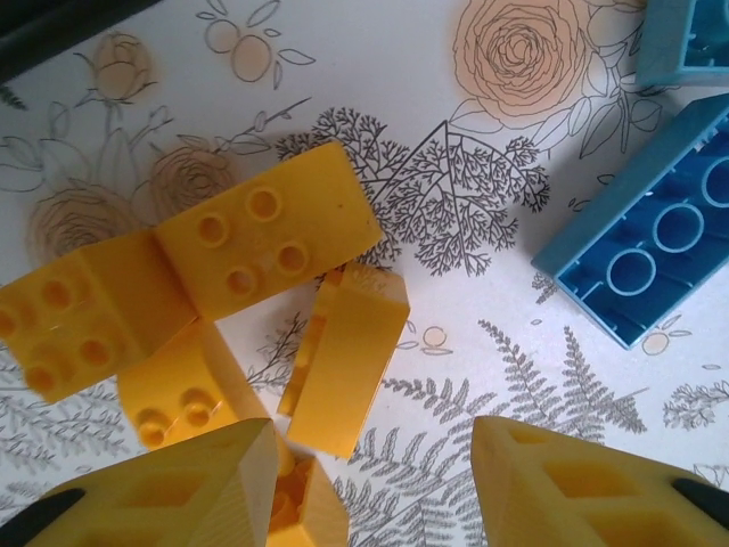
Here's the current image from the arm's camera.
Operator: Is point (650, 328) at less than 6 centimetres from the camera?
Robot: no
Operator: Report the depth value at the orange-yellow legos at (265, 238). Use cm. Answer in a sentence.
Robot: The camera is separated from the orange-yellow legos at (265, 238) by 12.0 centimetres.
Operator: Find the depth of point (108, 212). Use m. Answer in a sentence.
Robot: In camera coordinates, point (108, 212) has a depth of 0.140 metres.
